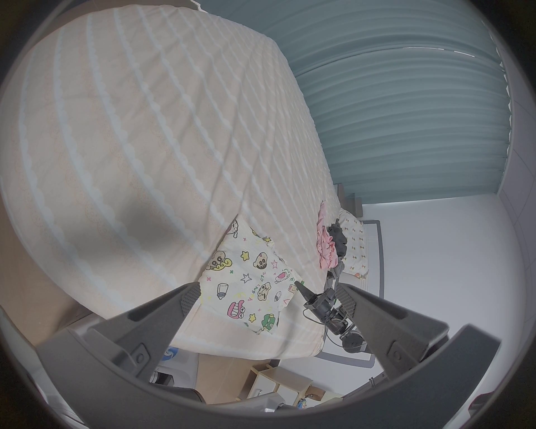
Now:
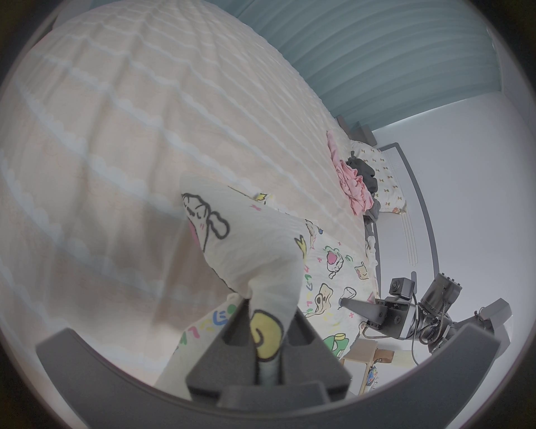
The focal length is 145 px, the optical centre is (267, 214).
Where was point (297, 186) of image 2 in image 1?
[287, 241]
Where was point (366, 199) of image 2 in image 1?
[332, 260]
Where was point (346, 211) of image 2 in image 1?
[314, 264]
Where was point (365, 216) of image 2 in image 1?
[329, 272]
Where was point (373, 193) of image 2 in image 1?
[341, 257]
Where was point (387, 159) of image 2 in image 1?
[365, 232]
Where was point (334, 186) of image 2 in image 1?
[310, 245]
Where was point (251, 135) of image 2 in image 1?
[274, 207]
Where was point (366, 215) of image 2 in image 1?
[330, 271]
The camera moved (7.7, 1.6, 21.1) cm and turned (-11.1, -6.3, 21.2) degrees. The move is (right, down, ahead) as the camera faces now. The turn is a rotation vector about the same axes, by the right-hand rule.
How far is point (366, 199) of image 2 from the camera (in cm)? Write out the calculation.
Match in image 1: (332, 260)
Lens distortion: too large to triangulate
Depth ≈ 60.5 cm
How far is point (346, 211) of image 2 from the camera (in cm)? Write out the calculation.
Match in image 1: (314, 264)
Lens distortion: too large to triangulate
Depth ≈ 53.5 cm
